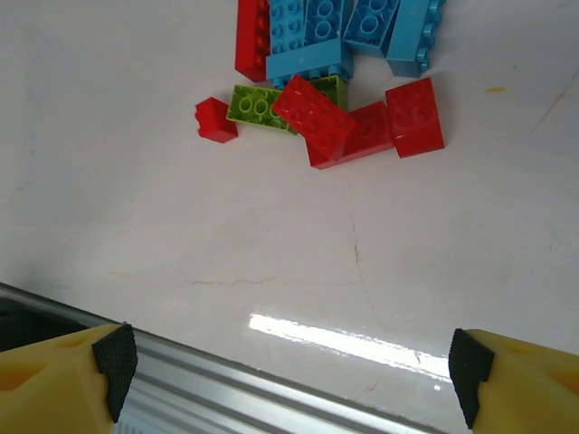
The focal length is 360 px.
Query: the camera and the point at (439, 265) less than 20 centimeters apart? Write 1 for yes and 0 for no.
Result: 0
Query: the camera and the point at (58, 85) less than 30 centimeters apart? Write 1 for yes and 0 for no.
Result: 0
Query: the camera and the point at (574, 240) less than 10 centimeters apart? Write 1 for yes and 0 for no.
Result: 0
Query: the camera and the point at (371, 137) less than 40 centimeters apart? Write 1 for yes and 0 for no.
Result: 1
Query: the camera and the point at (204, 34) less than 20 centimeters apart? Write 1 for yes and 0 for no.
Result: 0
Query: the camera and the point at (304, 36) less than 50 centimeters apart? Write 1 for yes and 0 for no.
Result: 1
